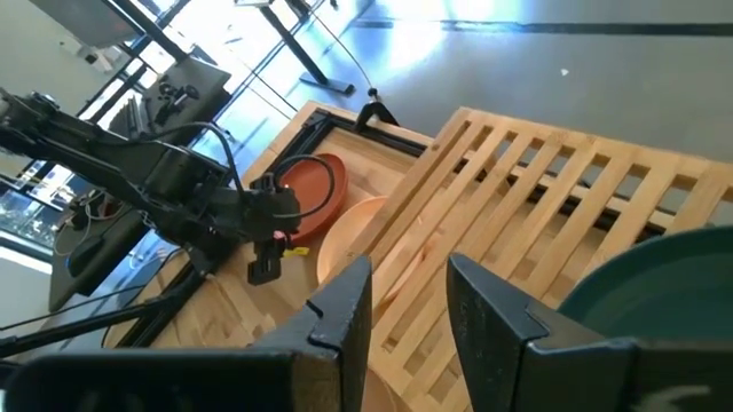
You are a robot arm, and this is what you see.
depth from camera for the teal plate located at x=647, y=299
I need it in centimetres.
Approximately 19.4 centimetres.

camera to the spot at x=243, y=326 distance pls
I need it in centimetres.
64.4 centimetres.

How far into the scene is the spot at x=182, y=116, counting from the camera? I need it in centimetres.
Roughly 98.5 centimetres.

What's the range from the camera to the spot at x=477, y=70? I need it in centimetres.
It's roughly 201.4 centimetres from the lens.

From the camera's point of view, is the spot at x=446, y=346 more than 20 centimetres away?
yes

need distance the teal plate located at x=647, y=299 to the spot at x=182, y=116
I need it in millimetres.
Somewhere around 1068 millimetres.

